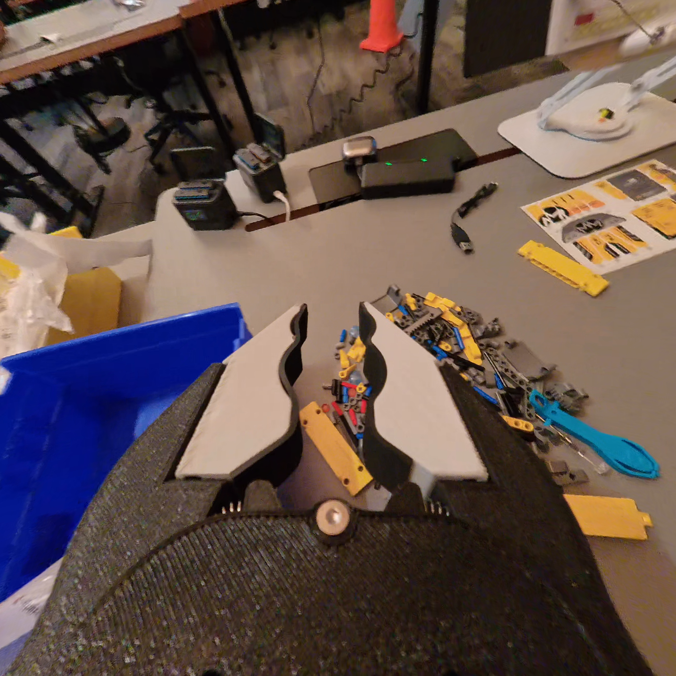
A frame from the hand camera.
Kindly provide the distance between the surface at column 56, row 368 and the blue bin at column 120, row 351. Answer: 63 mm
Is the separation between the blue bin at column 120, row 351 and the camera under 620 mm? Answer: Yes
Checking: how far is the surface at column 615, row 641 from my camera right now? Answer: 42 mm
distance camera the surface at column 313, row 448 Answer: 267 mm
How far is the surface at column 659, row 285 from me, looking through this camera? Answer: 292 mm
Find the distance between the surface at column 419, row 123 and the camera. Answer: 499 mm
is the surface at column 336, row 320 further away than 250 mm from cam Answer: Yes
